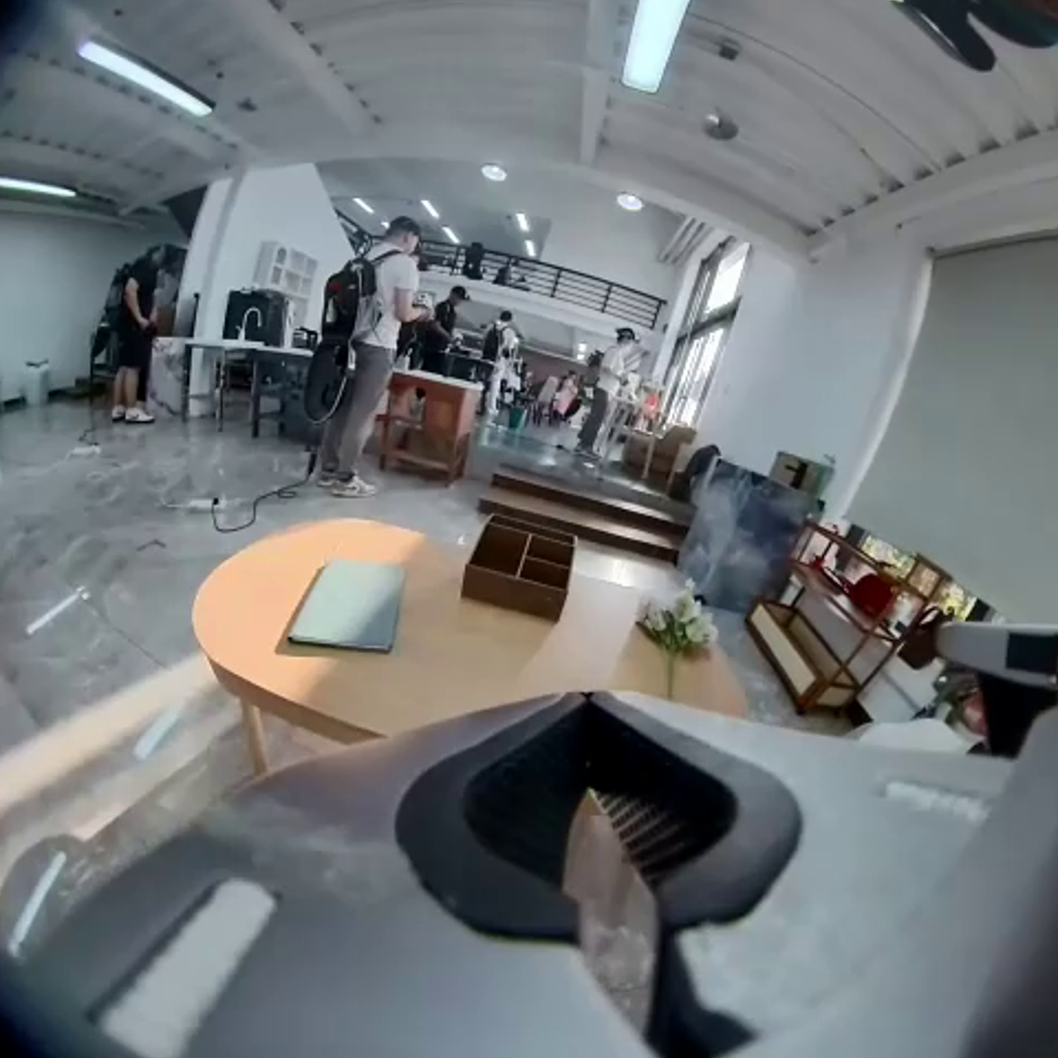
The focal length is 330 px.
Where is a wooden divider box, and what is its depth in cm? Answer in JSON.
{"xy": [527, 563], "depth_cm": 63.8}
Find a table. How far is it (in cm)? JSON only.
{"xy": [283, 611], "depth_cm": 40.2}
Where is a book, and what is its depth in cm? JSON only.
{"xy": [349, 607], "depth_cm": 45.2}
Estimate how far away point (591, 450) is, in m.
3.821
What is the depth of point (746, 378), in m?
2.786
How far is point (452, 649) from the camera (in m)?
0.470
